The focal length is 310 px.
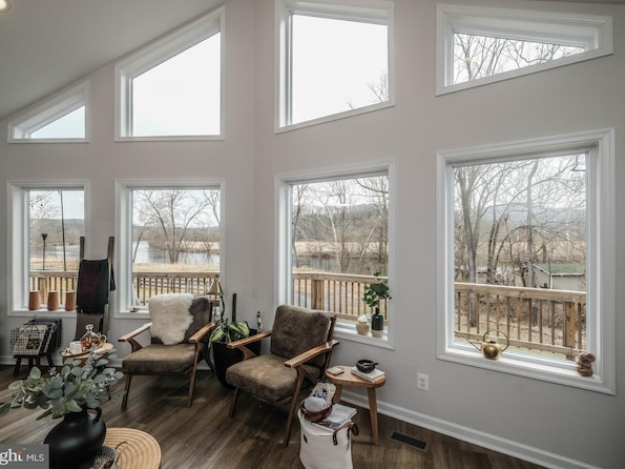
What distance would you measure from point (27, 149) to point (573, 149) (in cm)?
539

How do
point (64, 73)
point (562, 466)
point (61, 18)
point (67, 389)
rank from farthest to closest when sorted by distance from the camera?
point (64, 73) → point (61, 18) → point (562, 466) → point (67, 389)

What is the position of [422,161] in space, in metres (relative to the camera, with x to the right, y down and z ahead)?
(0.89, -0.59, 2.52)

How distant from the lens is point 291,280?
344 centimetres

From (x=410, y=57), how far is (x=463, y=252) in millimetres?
1666

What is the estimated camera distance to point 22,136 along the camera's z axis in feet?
12.5

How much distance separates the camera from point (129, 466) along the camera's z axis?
143cm

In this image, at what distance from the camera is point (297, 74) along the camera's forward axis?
3.42 m

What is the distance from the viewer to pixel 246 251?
11.4 ft

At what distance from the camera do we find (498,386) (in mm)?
2231

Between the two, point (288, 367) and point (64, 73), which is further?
point (64, 73)

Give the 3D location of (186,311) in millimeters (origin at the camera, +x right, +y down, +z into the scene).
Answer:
(-1321, 808, 3248)

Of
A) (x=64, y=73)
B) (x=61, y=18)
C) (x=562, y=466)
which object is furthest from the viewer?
(x=64, y=73)

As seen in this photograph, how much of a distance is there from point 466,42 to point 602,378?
2.56m

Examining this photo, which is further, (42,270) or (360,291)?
(42,270)

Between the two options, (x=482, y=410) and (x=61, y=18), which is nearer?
(x=482, y=410)

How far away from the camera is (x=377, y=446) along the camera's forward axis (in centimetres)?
223

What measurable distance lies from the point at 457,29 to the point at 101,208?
4021mm

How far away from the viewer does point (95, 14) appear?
9.84 ft

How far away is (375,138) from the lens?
8.99ft

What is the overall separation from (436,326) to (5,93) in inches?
198

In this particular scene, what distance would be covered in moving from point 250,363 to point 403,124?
94.1 inches

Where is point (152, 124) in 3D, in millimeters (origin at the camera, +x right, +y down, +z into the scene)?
(-1896, -1302, 3676)
